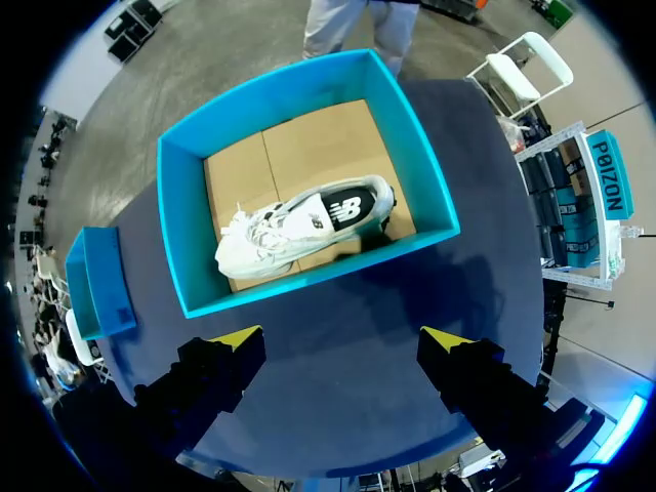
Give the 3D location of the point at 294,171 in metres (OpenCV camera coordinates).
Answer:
(-0.085, -0.142, 0.358)

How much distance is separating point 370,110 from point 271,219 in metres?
0.280

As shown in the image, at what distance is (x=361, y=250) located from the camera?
0.362 m

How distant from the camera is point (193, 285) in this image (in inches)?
10.29

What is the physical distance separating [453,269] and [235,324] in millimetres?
432

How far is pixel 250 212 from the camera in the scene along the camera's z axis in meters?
0.361

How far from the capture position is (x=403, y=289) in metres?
0.364

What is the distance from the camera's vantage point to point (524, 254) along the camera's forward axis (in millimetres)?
356

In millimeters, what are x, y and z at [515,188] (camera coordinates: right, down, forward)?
(385, -143, 352)

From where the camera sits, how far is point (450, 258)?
36.0 cm

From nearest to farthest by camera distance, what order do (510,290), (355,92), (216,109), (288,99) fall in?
(216,109), (288,99), (355,92), (510,290)

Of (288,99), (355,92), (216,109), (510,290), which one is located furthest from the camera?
(510,290)

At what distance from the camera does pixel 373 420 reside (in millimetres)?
374

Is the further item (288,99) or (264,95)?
(288,99)

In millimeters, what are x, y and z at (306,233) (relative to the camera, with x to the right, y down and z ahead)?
(-44, -23, 266)

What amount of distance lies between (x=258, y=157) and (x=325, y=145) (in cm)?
12.7

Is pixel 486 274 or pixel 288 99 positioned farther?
pixel 486 274

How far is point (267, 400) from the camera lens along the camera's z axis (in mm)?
378

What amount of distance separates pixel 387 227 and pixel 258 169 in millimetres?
257

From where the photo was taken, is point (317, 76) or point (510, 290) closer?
point (317, 76)

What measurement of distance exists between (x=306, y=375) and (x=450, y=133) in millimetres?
566

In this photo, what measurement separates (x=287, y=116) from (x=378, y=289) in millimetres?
362

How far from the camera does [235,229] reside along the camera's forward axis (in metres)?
0.263
